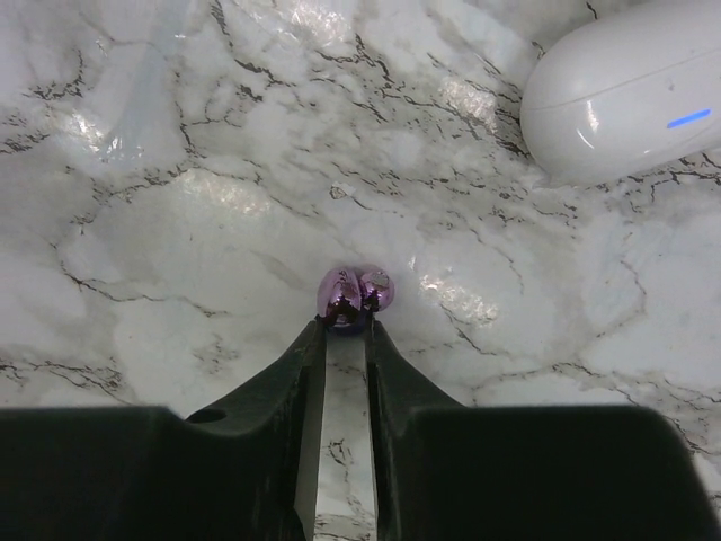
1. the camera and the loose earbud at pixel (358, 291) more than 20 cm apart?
nope
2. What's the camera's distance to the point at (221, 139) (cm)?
Roughly 13 cm.
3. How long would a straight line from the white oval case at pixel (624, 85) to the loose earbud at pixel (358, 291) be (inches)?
Estimated: 3 in.
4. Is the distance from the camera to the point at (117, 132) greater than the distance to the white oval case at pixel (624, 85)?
yep
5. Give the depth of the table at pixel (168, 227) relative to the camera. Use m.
Around 0.14 m.
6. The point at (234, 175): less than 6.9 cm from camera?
nope
